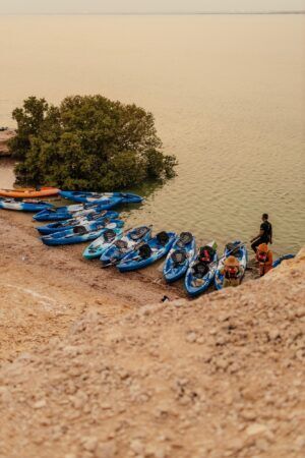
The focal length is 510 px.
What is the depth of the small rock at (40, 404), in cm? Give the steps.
Opposite edges: (33, 407), (46, 401)
Actual span ≈ 30.3 cm
Apparent span = √((46 - 33)² + (407 - 401)²) = 14 px
Distance = focal length × actual span / apparent span = 510 × 30.3 / 14 = 1103.8 cm
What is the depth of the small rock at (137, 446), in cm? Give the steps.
Opposite edges: (137, 439), (137, 455)
Actual span ≈ 31.0 cm
Apparent span = 455 - 439 = 16 px
Distance = focal length × actual span / apparent span = 510 × 31.0 / 16 = 988.1 cm
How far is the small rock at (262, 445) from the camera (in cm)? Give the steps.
Opposite edges: (263, 437), (263, 452)
Actual span ≈ 26.7 cm
Apparent span = 452 - 437 = 15 px
Distance = focal length × actual span / apparent span = 510 × 26.7 / 15 = 907.8 cm
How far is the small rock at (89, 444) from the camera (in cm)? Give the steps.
Opposite edges: (90, 436), (90, 451)
Actual span ≈ 28.2 cm
Apparent span = 451 - 436 = 15 px
Distance = focal length × actual span / apparent span = 510 × 28.2 / 15 = 958.8 cm
